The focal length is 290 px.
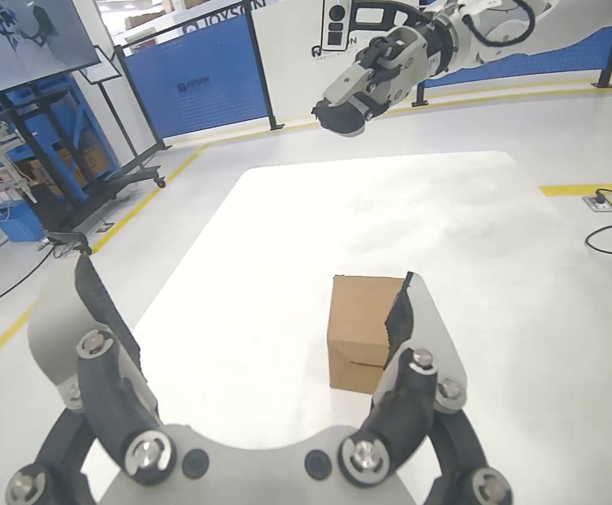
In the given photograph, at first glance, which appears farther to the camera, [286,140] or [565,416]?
[286,140]

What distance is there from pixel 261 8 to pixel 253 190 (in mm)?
2677

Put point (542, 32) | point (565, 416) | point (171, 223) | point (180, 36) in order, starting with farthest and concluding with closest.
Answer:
point (180, 36), point (171, 223), point (542, 32), point (565, 416)

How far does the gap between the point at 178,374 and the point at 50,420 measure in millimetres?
1065

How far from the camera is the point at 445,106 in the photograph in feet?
8.926

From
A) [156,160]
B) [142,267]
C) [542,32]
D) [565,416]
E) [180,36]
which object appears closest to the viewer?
[565,416]

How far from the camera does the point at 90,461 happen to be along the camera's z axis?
0.230 m

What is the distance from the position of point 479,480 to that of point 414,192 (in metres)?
0.549

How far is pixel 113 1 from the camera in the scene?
3.126 metres

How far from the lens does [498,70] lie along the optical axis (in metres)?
2.620

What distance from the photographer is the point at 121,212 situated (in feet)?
7.135

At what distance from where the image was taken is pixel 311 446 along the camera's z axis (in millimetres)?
61

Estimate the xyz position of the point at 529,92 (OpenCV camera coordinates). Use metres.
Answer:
(1.886, -1.348, 2.599)

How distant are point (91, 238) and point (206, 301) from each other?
212.1 cm

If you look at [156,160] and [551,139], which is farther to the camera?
[156,160]

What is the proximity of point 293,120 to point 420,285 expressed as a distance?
327.2 cm

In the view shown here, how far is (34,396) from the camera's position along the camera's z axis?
0.937 metres

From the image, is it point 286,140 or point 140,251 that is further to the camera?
point 286,140

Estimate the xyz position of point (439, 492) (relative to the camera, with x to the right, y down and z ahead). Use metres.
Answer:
(0.035, 0.061, 0.073)

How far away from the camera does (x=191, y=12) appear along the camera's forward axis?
10.832ft

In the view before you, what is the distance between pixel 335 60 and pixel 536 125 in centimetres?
166.0

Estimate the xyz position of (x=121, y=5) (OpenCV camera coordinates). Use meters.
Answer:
(-2.309, -3.172, 3.228)

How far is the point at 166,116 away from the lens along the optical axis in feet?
10.431
